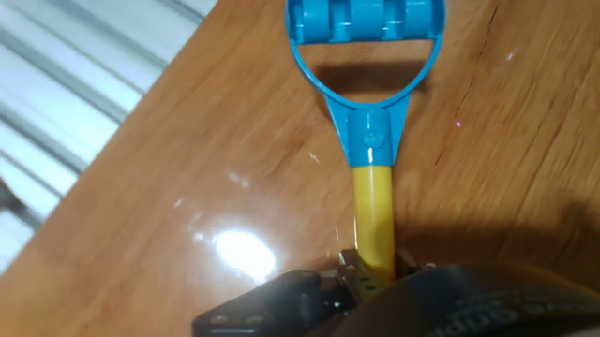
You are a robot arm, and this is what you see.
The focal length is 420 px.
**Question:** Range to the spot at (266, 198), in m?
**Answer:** Depth: 0.282 m.

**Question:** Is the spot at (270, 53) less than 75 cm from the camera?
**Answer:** yes

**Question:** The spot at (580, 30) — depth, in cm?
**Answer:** That's 29.9 cm.

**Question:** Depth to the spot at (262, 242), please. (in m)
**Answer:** Close to 0.277 m.

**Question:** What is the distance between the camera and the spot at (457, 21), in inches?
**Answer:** Depth: 11.9 in.

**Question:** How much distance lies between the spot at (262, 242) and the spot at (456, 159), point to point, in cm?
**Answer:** Close to 14.1 cm.

